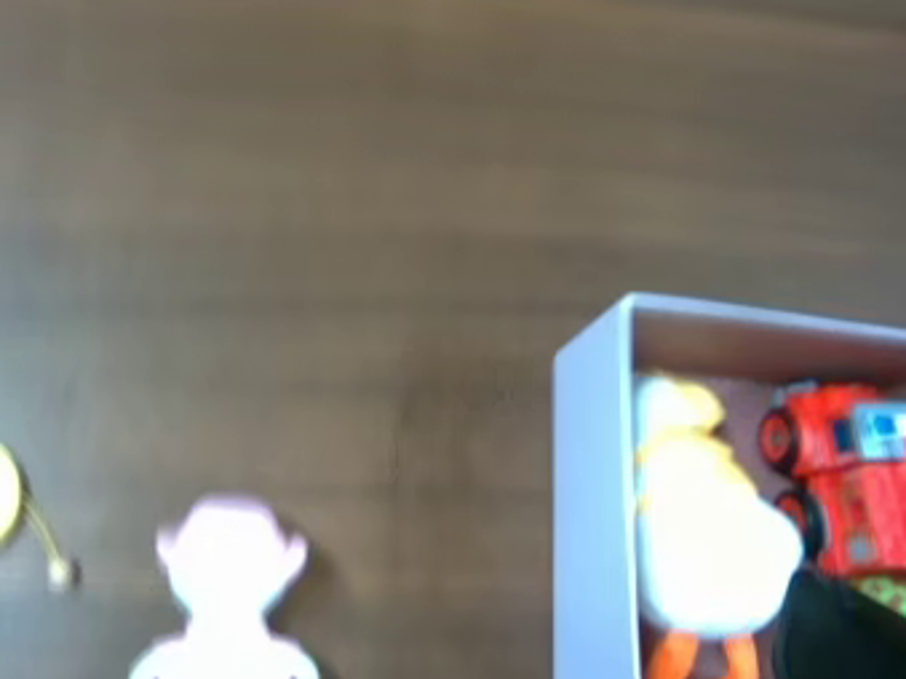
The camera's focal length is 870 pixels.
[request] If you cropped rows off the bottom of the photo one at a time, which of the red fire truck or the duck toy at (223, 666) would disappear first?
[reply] The duck toy
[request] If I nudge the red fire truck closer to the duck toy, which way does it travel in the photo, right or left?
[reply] Left
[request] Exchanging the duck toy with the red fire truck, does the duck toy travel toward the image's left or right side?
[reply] Right
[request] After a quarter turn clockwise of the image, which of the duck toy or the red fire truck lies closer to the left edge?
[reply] The duck toy
